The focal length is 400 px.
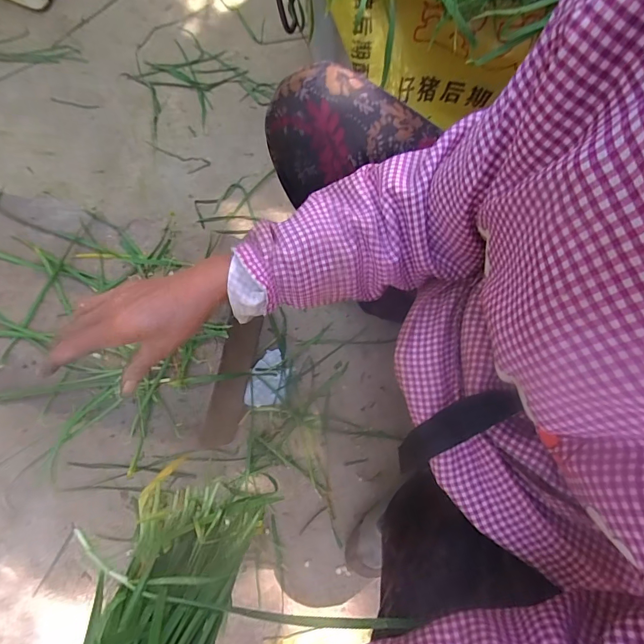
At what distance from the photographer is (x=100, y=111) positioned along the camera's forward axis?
0.89m

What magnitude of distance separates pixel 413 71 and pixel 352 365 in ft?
1.60

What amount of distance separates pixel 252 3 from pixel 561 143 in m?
1.07

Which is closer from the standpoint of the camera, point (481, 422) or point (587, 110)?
point (587, 110)

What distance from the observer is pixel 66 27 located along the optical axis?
3.023 ft

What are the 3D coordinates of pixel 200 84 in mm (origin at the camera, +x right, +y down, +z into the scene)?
(-280, -547, 911)

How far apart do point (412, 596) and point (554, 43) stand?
1.320ft

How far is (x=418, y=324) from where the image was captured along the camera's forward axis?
384 millimetres

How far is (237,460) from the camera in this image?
706mm

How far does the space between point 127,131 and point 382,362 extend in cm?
74.0

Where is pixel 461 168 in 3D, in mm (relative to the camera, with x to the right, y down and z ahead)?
(103, -114, 294)

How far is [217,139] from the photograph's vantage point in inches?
34.14

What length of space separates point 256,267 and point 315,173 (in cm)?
12.5

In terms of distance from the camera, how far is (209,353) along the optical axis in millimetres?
525

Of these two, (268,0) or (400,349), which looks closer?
(400,349)

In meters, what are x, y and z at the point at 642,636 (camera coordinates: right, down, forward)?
(0.177, 0.174, 0.220)

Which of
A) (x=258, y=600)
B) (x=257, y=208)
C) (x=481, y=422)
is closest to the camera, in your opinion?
(x=481, y=422)

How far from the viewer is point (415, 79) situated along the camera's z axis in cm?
61.5

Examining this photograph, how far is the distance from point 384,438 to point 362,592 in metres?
0.25

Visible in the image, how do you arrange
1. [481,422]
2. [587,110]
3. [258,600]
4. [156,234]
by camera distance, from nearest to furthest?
1. [587,110]
2. [481,422]
3. [156,234]
4. [258,600]

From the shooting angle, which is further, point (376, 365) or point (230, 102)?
point (230, 102)

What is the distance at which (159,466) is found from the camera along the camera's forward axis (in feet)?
2.33

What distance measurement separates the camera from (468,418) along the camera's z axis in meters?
0.32
